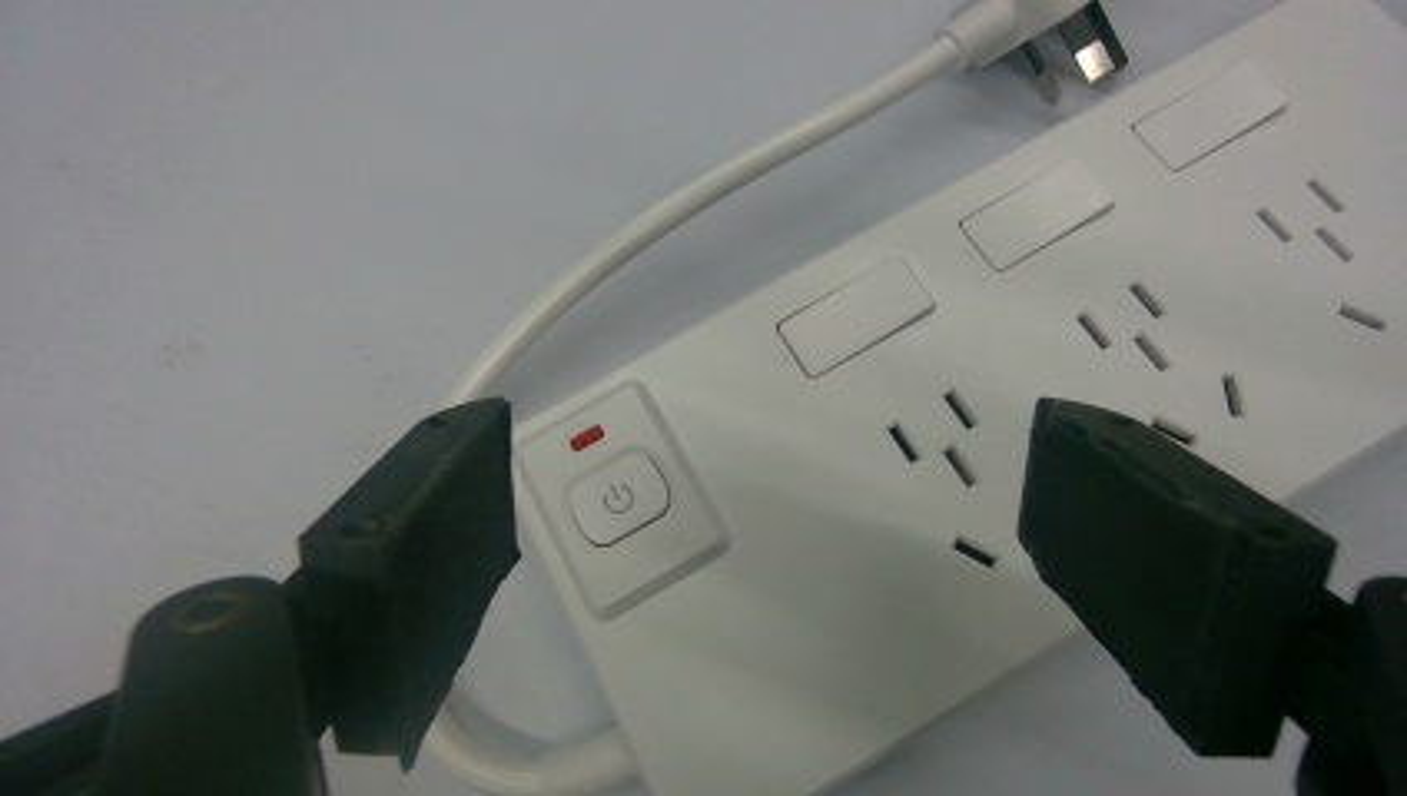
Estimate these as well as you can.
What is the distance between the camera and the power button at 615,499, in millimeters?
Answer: 135 mm
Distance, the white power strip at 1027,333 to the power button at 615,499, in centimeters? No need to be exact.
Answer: 9 cm
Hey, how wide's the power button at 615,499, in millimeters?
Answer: 17 mm
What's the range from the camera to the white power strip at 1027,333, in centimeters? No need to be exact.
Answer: 14 cm
